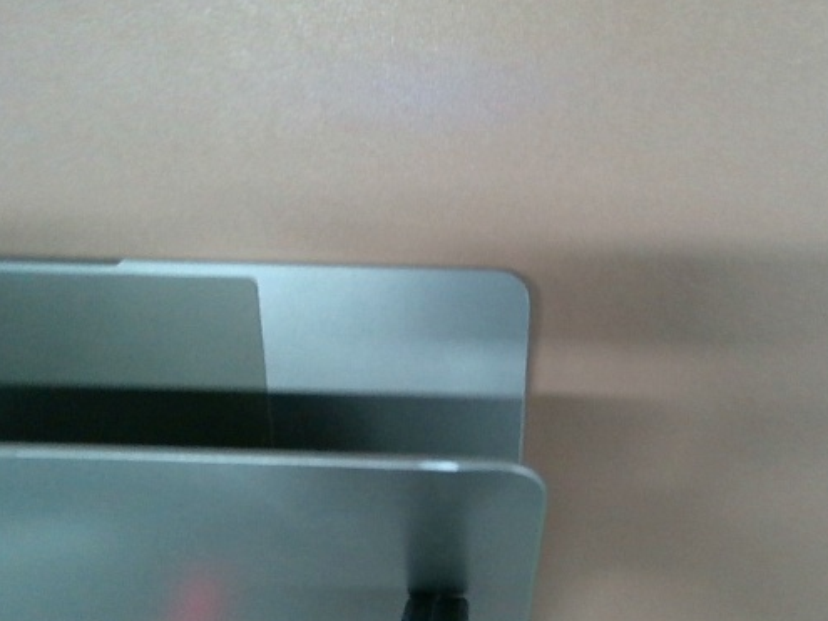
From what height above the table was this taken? The camera is at 20.5 cm.
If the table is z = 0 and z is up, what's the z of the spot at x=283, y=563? It's 7.2 cm up.
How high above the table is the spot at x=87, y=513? It's 7.4 cm up.
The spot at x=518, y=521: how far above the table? Its height is 7.7 cm.
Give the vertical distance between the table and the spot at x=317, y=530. Its height is 7.5 cm.
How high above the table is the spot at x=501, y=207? It's 0.0 cm up.
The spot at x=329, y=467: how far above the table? Its height is 7.9 cm.
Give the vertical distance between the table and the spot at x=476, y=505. It's 7.8 cm up.
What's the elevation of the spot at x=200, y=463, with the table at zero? It's 7.8 cm up.
